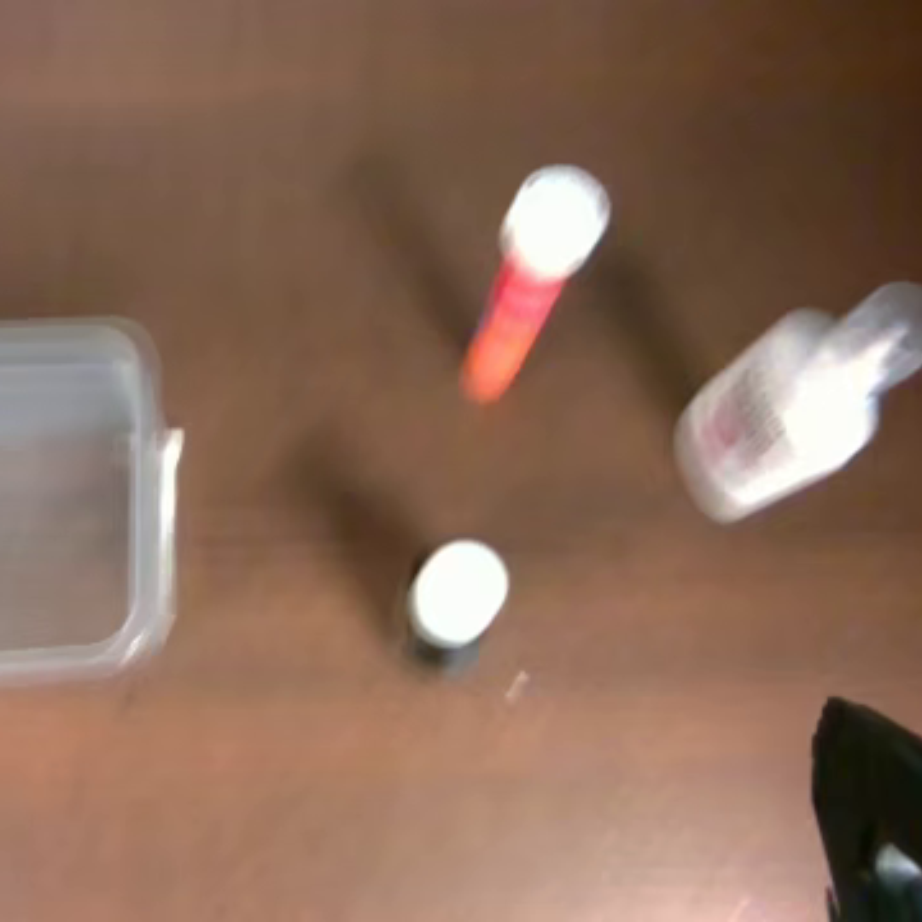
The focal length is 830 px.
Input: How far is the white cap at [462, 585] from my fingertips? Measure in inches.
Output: 8.2 in
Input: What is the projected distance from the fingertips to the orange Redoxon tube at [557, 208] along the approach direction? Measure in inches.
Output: 9.9 in
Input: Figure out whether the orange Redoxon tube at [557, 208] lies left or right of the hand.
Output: Right
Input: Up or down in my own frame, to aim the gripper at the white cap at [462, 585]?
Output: Down
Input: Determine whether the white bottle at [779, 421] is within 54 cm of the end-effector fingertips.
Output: Yes
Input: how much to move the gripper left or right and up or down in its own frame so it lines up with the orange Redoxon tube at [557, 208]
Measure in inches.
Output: Right 3.0 in / up 1.1 in
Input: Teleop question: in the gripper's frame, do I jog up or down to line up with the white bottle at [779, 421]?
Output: Down
